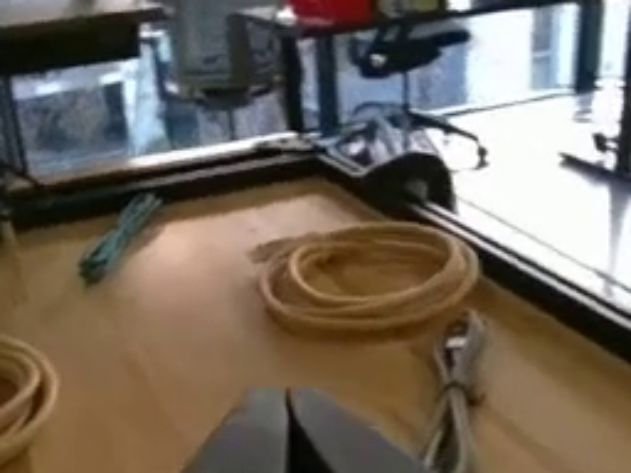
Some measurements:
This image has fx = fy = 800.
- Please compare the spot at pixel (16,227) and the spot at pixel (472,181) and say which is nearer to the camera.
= spot at pixel (16,227)
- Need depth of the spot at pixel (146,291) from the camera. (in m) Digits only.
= 0.575
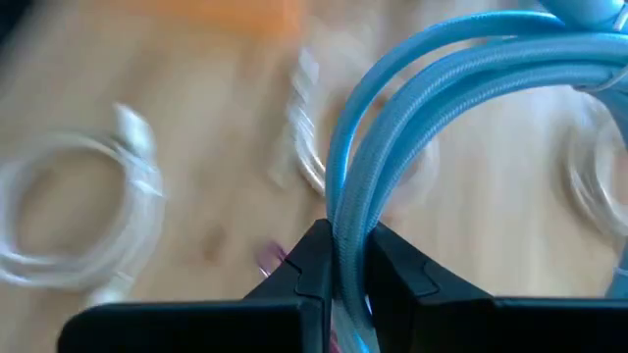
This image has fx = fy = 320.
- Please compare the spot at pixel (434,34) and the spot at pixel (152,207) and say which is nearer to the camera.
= spot at pixel (434,34)
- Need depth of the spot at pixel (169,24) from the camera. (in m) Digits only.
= 0.352
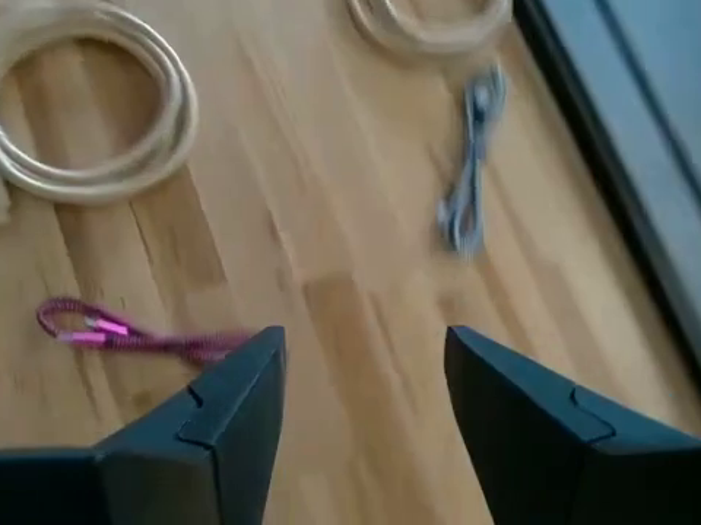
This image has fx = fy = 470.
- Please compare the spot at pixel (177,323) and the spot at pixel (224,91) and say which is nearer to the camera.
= spot at pixel (177,323)
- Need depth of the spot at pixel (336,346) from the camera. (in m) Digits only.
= 0.322
